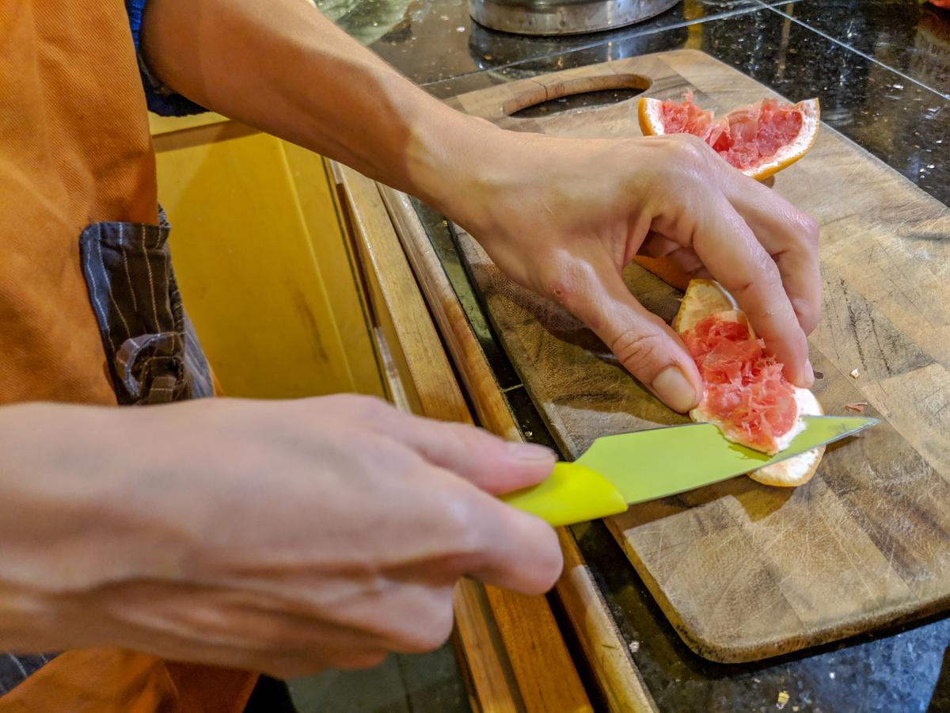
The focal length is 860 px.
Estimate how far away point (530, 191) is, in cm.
34.8
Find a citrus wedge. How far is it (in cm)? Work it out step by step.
Location: (742, 382)
Edges: (688, 287), (802, 483)
Size in the image = √((802 − 688)² + (483 − 287)²) = 227 px
Physical size ≈ 9.0 cm
Depth = focal length × physical size / size in the image = 860 × 9.0 / 227 = 34.1 cm
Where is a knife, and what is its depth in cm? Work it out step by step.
Location: (661, 467)
Edges: (507, 502), (875, 419)
Size in the image = √((875 − 507)² + (502 − 419)²) = 377 px
Physical size ≈ 13.5 cm
Depth = focal length × physical size / size in the image = 860 × 13.5 / 377 = 30.8 cm
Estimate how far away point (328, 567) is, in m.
0.198
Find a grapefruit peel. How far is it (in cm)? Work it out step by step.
Location: (806, 401)
Edges: (692, 281), (806, 481)
Size in the image = √((806 − 692)² + (481 − 281)²) = 230 px
Physical size ≈ 9.6 cm
Depth = focal length × physical size / size in the image = 860 × 9.6 / 230 = 35.9 cm
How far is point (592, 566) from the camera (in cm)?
31.1
